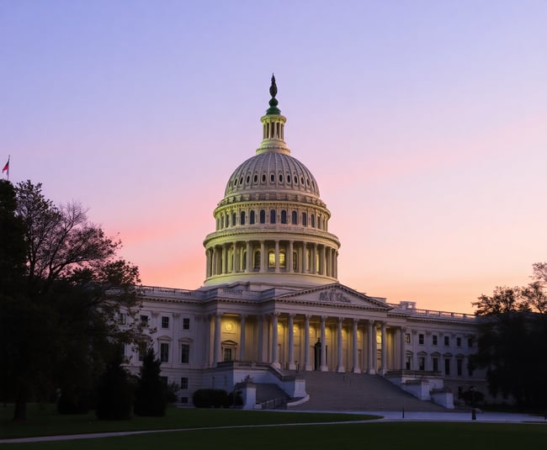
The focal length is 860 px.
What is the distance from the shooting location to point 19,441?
38344 mm

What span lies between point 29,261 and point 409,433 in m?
28.7

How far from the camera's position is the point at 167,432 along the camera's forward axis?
4344 centimetres

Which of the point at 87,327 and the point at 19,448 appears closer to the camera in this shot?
the point at 19,448

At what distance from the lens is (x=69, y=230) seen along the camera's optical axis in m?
58.8

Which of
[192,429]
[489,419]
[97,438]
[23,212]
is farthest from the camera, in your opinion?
[489,419]

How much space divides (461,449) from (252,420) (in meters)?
25.0

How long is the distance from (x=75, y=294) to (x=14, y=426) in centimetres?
1140

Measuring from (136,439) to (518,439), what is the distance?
17.4 metres

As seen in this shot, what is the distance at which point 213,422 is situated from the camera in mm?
52781

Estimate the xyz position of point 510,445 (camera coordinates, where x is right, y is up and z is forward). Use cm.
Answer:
(984, -916, 3572)

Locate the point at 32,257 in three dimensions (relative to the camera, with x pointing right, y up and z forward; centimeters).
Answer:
(-1615, -220, 5756)

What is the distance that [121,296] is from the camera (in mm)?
58594

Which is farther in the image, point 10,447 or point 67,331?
point 67,331

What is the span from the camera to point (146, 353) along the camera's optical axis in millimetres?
69875

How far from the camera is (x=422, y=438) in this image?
38562 mm

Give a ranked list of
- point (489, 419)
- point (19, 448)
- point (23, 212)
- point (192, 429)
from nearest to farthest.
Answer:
point (19, 448)
point (192, 429)
point (23, 212)
point (489, 419)

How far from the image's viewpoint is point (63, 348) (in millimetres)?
51250

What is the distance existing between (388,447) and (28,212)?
3309 centimetres

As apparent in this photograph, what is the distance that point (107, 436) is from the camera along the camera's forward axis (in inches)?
1607

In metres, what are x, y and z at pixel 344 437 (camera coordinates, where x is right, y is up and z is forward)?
(3.22, -9.63, 38.88)

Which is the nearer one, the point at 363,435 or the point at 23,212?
the point at 363,435

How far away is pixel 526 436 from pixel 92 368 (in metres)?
27.5
